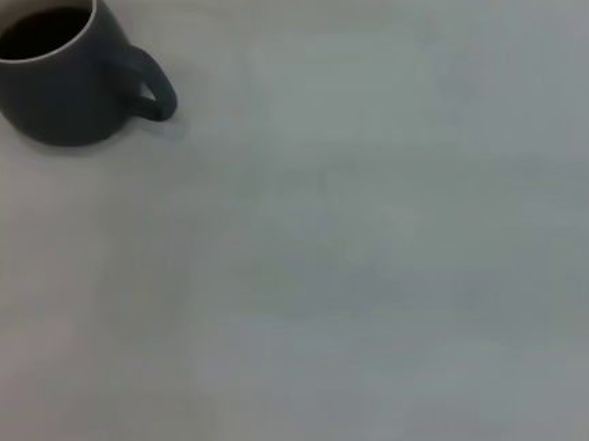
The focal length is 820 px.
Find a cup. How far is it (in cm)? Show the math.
Location: (60, 80)
Edge pixels: (4, 115), (117, 21)
Span in pixels = √((117 - 4)² + (115 - 21)²) = 147 px
Physical span ≈ 9.9 cm
Distance from the camera = focal length × physical span / span in pixels = 820 × 9.9 / 147 = 55.2 cm
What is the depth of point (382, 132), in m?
0.583
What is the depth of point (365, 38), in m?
0.627
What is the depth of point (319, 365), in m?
0.497
